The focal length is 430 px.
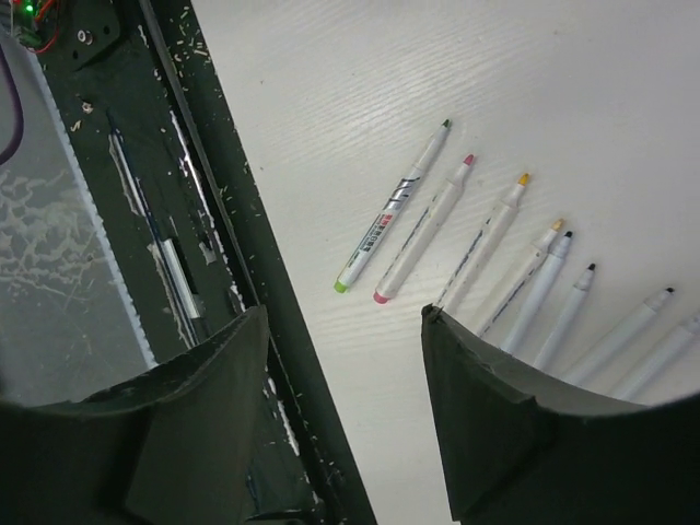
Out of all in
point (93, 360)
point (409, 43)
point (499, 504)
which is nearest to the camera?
point (499, 504)

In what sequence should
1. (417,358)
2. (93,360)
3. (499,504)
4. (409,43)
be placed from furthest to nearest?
1. (93,360)
2. (417,358)
3. (409,43)
4. (499,504)

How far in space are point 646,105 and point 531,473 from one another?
235mm

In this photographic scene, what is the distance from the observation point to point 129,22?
1.081 feet

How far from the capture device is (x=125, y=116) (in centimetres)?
34.6

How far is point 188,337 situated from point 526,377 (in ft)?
1.085

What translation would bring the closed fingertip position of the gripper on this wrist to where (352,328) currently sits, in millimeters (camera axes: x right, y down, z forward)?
(4, 30, 159)

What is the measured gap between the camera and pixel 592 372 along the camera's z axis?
25.1 cm

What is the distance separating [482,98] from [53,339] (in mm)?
459

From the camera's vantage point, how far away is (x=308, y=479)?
1.147ft

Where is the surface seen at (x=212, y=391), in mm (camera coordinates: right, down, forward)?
(-28, 26, 87)

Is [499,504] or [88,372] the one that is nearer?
[499,504]

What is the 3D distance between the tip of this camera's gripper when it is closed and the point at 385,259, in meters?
0.143

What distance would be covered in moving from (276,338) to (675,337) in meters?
0.270

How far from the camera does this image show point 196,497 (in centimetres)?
8.0

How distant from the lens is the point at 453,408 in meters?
0.103

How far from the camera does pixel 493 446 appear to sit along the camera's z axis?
75 mm

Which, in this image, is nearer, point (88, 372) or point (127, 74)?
point (127, 74)

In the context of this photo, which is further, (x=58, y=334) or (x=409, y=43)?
(x=58, y=334)

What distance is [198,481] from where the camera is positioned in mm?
80

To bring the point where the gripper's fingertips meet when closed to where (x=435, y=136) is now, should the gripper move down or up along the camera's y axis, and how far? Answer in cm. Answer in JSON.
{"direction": "up", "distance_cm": 9.4}

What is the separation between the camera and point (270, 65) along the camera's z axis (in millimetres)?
295

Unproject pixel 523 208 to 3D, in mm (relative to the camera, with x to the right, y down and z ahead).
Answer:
(103, -33, 252)

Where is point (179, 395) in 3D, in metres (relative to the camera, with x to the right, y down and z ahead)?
(-0.030, 0.023, 0.075)

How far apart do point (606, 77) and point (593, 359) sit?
158 millimetres

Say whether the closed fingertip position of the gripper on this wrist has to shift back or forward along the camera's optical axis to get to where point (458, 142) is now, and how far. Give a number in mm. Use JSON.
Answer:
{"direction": "forward", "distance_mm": 108}

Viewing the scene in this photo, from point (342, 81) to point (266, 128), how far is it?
2.58 inches
